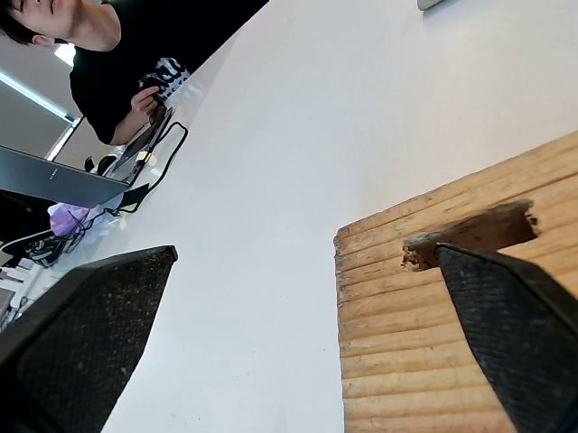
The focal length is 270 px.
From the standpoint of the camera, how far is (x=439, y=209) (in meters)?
0.111

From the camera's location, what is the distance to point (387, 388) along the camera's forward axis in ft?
0.320

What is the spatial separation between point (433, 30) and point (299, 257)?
7.43 inches

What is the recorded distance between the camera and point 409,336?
0.099 m

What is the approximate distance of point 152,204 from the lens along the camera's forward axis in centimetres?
41.7

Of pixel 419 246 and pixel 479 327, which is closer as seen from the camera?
pixel 479 327

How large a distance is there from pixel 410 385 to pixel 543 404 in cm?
4.2

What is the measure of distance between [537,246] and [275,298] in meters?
0.135

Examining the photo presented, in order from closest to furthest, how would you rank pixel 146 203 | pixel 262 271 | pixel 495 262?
pixel 495 262
pixel 262 271
pixel 146 203

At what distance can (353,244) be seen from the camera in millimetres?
133

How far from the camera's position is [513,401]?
6.8 cm

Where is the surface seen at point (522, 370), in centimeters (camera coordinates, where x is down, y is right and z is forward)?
(3.1, 5.0, 6.1)

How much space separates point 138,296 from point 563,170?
0.139m

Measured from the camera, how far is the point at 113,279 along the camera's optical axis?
0.219 feet

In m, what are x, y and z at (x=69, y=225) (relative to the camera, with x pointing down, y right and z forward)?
(-0.022, -0.594, 0.716)

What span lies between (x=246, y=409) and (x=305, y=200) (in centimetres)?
13.7

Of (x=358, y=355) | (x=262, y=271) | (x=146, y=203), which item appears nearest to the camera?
(x=358, y=355)

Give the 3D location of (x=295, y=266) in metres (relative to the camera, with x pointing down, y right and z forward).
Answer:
(0.021, -0.001, 0.180)

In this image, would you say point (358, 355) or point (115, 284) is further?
point (358, 355)

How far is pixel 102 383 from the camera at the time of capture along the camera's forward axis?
6.3 cm

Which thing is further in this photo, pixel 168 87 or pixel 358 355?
pixel 168 87

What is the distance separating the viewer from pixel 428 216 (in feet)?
0.371

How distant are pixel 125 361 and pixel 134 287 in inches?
0.75
